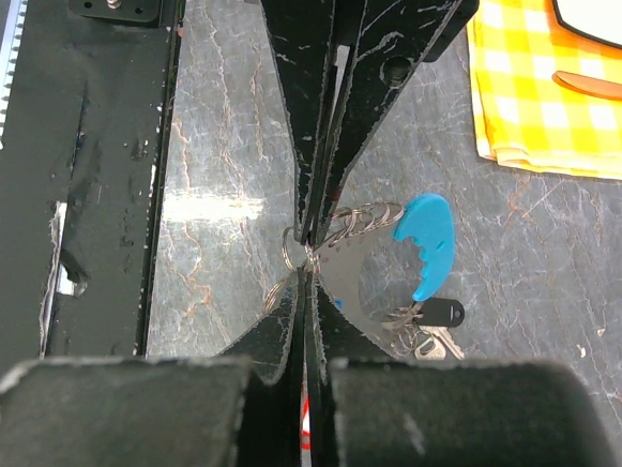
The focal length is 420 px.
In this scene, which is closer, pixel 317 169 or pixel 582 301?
pixel 317 169

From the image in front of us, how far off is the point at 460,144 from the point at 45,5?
0.371 meters

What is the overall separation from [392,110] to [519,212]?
5.65 inches

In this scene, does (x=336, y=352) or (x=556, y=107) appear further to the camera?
(x=556, y=107)

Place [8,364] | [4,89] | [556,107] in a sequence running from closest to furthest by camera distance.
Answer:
[8,364] → [4,89] → [556,107]

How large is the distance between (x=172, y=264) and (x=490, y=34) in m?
0.356

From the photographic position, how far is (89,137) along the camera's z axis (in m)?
0.324

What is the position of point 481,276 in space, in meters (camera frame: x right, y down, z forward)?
(0.142, 0.036, 0.348)

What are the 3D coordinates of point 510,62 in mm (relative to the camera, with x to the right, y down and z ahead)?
(188, -161, 389)

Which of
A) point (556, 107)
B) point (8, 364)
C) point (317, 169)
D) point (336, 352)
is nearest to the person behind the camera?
point (336, 352)

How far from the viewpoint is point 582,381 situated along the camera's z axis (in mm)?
342

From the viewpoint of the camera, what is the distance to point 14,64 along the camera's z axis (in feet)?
1.075

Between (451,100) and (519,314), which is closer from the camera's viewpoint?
(519,314)

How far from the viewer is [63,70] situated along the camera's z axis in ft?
1.088

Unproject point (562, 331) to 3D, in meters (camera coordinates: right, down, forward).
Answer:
(0.211, 0.082, 0.348)

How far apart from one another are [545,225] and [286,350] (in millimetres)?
355

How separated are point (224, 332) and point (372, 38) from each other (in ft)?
0.838

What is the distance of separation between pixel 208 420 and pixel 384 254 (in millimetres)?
315

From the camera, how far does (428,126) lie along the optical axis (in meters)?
0.370

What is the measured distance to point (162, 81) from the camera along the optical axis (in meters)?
0.343

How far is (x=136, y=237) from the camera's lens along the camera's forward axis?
12.39 inches

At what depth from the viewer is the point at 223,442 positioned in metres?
0.031

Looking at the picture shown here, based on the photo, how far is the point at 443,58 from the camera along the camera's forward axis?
1.270 feet
